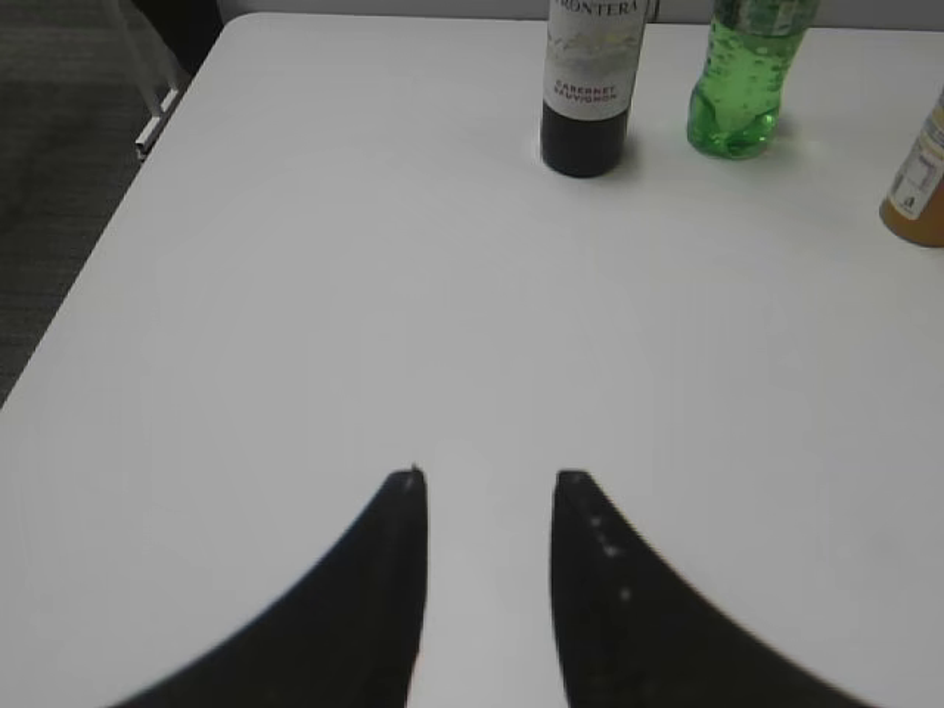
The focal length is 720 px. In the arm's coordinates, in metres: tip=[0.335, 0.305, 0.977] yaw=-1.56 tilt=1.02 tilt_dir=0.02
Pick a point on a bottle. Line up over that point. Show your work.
Bottle: pixel (595, 36)
Where the gripper would land: below the picture
Gap right in the picture ≈ 0.070 m
Gap up in the picture ≈ 0.389 m
Picture right, in the arm's axes = (cos(yaw), sin(yaw)) = (cos(-1.56), sin(-1.56)) = (0.011, -1.000)
Picture up, in the arm's axes = (-sin(yaw), cos(yaw)) = (1.000, 0.011)
Move = gap right × picture right + gap up × picture up = 0.070 × (0.011, -1.000) + 0.389 × (1.000, 0.011) = (0.390, -0.066) m
New position = tip + move = (0.335, 0.305) + (0.390, -0.066) = (0.725, 0.239) m
Distance to move = √(0.390² + (-0.066)²) = 0.396 m
Lined up before the move (within 0.02 m)? 0.396 ≥ 0.02, so no
